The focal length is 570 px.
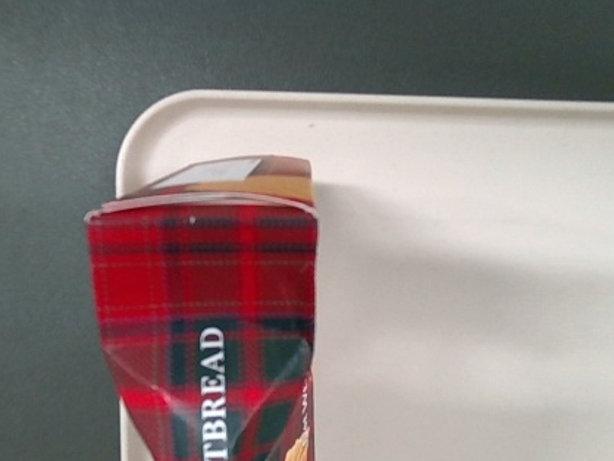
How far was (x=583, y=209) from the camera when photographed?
24.9cm

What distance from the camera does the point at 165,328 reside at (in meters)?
0.100

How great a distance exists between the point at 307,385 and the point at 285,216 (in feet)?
0.493

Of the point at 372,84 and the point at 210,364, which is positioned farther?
the point at 372,84

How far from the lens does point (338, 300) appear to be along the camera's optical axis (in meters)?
0.244

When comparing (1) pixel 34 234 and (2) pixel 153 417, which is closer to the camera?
(2) pixel 153 417

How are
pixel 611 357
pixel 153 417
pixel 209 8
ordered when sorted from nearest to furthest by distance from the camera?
1. pixel 153 417
2. pixel 209 8
3. pixel 611 357

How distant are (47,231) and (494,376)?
0.203 m

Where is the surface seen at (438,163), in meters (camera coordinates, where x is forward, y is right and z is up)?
(0.244, 0.054, 0.027)

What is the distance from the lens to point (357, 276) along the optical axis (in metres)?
0.244

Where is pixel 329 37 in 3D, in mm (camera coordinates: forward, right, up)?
(239, 9, 78)

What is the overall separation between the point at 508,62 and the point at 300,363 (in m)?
0.188

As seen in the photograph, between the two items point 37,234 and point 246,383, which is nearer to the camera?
point 246,383

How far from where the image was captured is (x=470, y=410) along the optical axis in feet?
0.825

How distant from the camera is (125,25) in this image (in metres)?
0.233

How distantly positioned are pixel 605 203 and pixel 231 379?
208mm

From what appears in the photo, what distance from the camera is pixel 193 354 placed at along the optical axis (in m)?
0.100

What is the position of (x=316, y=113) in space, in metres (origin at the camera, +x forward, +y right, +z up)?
(0.239, 0.004, 0.048)

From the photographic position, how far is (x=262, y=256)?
104 millimetres

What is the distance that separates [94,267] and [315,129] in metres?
0.151

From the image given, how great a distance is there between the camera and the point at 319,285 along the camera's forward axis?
0.243 m

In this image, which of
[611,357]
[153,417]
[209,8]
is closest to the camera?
[153,417]

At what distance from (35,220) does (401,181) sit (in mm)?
155
